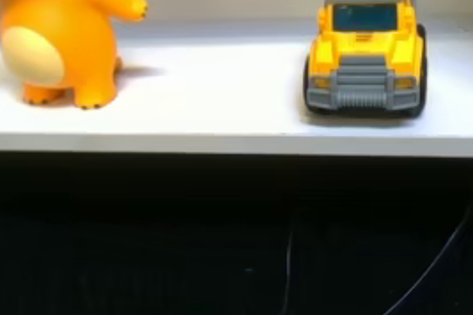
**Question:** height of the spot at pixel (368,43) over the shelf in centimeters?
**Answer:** 5 cm

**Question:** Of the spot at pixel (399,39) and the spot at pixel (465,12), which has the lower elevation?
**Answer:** the spot at pixel (465,12)

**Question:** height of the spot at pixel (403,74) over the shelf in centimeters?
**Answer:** 3 cm

